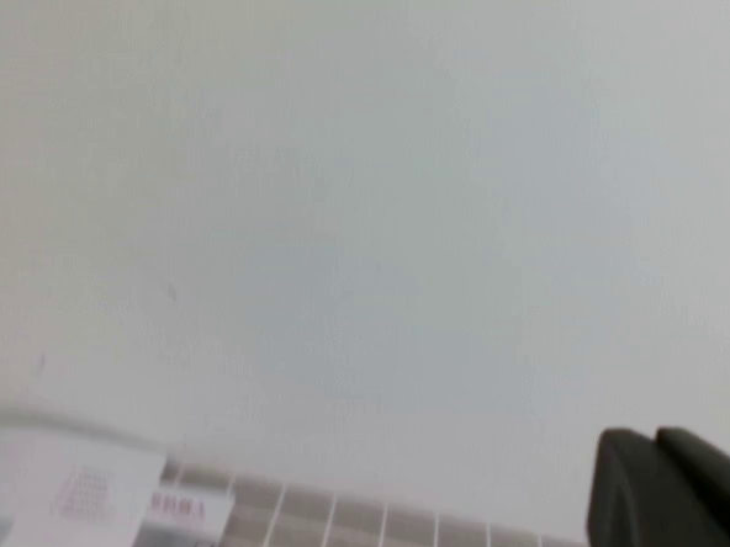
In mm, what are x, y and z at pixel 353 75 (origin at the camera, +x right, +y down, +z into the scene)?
(-8, -129, 488)

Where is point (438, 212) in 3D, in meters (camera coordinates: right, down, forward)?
(0.052, -0.043, 0.529)

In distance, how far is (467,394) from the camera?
61.1 centimetres

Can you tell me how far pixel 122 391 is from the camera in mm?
658

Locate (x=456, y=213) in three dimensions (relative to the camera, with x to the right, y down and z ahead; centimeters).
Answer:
(6.5, -4.2, 52.8)

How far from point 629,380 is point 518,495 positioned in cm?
15.8

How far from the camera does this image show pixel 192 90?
20.02 inches

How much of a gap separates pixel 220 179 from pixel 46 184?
0.446 ft

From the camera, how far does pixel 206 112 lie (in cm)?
51.5

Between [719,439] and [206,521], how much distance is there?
0.419 m

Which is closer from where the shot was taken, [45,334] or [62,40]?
[62,40]

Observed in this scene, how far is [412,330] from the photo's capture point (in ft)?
1.918

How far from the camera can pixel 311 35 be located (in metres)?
0.479

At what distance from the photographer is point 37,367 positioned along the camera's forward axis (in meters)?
0.662

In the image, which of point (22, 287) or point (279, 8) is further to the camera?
point (22, 287)

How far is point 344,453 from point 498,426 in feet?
0.453

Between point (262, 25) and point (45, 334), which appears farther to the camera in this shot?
point (45, 334)

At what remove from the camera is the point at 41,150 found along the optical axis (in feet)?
1.795

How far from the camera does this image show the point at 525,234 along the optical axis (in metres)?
0.530

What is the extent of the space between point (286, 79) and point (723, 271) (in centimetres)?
32.8

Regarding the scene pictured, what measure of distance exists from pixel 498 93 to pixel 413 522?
1.300ft
